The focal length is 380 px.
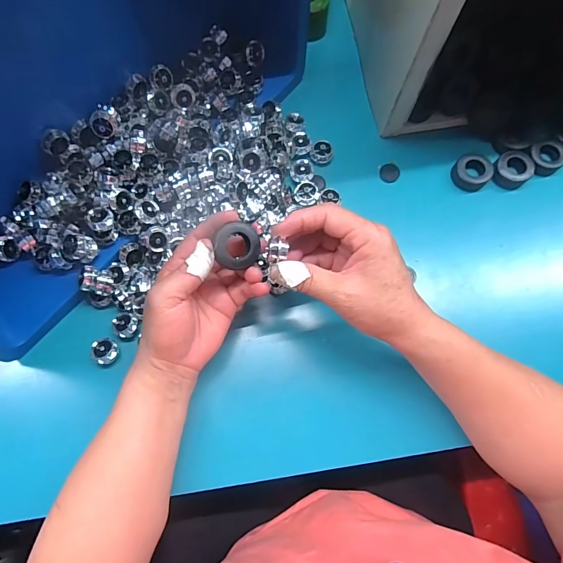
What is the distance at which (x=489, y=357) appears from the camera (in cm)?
29.3

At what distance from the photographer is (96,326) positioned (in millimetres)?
360

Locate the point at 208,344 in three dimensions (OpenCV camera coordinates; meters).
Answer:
(-0.063, 0.055, 0.314)

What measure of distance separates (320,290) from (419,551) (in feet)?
0.629

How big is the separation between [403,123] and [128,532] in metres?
0.468

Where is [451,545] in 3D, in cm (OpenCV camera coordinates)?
(12.0, 18.8, 26.4)

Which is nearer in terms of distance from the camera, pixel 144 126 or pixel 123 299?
pixel 123 299

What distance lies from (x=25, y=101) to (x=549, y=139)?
0.577 m

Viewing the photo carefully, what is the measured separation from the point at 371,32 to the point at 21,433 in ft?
1.824

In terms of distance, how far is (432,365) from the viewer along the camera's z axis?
29.1 cm

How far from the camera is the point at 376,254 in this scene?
0.900ft

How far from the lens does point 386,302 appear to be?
27.3cm

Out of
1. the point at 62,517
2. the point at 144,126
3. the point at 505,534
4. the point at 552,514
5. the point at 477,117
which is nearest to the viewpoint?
the point at 62,517

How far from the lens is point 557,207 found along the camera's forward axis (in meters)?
0.432

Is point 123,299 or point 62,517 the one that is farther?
point 123,299

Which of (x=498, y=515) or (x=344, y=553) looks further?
(x=498, y=515)

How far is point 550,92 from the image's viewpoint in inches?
17.72

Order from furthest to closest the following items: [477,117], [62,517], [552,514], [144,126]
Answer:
[477,117] > [144,126] > [552,514] > [62,517]

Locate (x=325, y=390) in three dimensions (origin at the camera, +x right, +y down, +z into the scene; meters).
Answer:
(0.043, 0.112, 0.378)

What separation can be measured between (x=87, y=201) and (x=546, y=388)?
429mm

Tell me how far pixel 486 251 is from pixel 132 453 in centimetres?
39.2

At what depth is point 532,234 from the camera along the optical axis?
0.417 meters

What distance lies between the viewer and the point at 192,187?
0.376 metres
